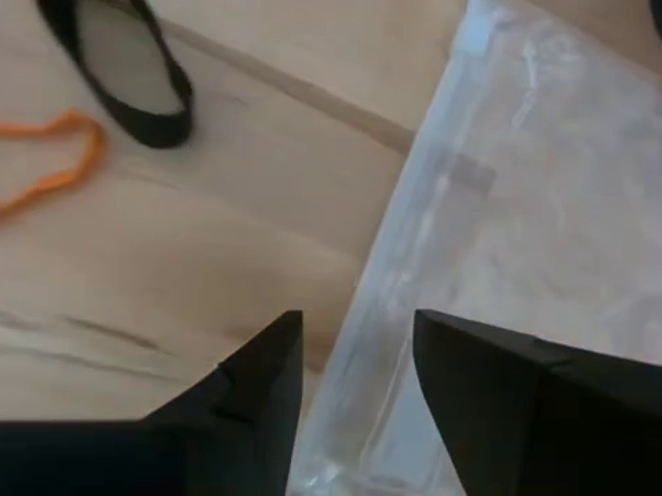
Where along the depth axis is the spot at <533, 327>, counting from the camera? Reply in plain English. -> The camera sees the spot at <533, 327> at a depth of 14.7 cm.
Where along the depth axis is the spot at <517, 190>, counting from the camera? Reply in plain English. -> The camera sees the spot at <517, 190> at a depth of 14.9 cm.
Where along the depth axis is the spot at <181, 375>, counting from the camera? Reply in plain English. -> The camera sees the spot at <181, 375> at a depth of 12.3 cm.
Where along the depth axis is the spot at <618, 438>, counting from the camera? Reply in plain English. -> The camera sees the spot at <618, 438> at a depth of 4.6 cm.
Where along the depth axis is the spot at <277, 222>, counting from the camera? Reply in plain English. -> The camera sees the spot at <277, 222> at a depth of 13.1 cm.
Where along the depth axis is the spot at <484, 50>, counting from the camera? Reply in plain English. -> The camera sees the spot at <484, 50> at a depth of 14.9 cm.
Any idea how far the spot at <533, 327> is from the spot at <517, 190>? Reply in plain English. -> In the real scene, the spot at <533, 327> and the spot at <517, 190> are separated by 4.5 cm, point to point.
